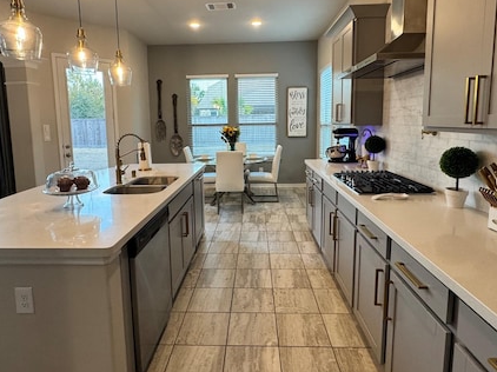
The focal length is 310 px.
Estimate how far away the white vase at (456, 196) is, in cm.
176.6
